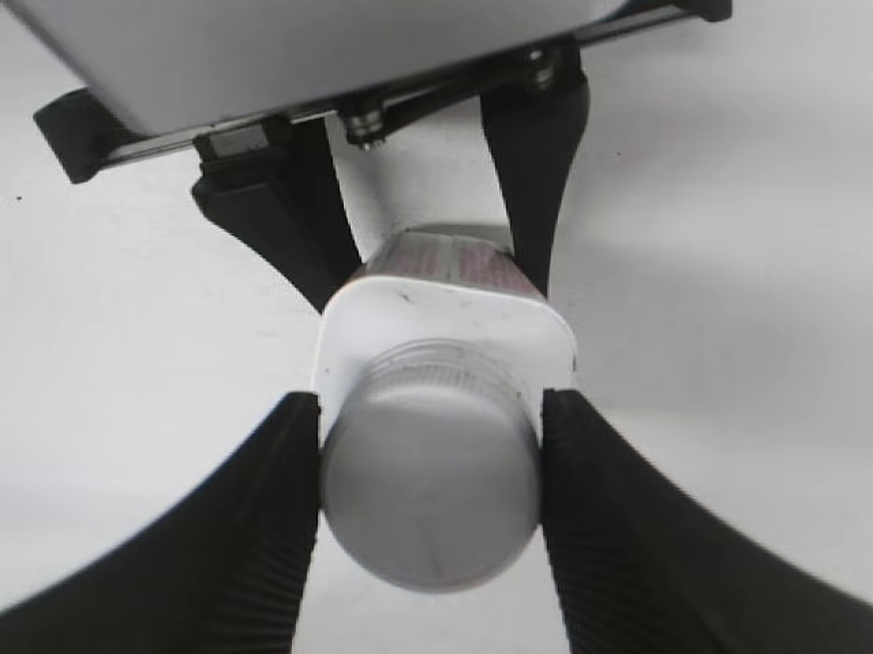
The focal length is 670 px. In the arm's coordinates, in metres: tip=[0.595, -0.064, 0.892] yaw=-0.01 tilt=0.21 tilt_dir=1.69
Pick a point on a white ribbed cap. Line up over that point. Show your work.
White ribbed cap: at (426, 466)
Going straight down, the gripper lands at: (433, 442)
Gap right in the image ≈ -0.001 m
Gap up in the image ≈ 0.000 m
Image right, in the arm's axes = (cos(yaw), sin(yaw)) = (cos(-0.01), sin(-0.01)) = (1.000, -0.010)
Image up, in the arm's axes = (-sin(yaw), cos(yaw)) = (0.010, 1.000)
Move = gap right × image right + gap up × image up = -0.001 × (1.000, -0.010) + 0.000 × (0.010, 1.000) = (-0.001, 0.000) m
New position = tip + move = (0.595, -0.064) + (-0.001, 0.000) = (0.594, -0.064) m
Distance to move = √((-0.001)² + 0.000²) = 0.001 m
Lined up before the move (within 0.02 m)? 0.001 < 0.02, so yes
